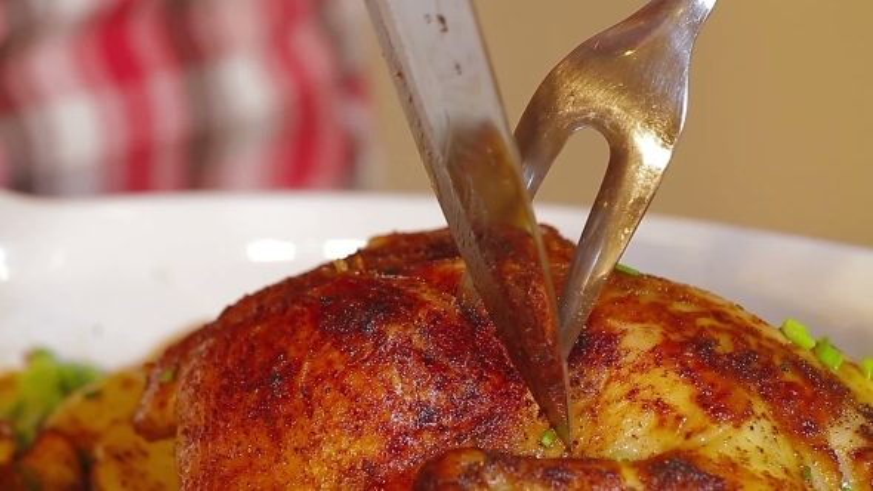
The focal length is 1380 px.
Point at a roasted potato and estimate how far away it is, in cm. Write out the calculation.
Pixel: (98, 407)
Endpoints: (61, 432), (144, 376)
Span in pixels = √((144 − 61)² + (432 − 376)²) = 100 px
Actual span ≈ 3.2 cm
Depth = focal length × actual span ÷ span in pixels = 1380 × 3.2 ÷ 100 = 44.2 cm
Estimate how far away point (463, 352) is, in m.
0.34
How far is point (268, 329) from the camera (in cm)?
35.0
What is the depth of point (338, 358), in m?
0.34
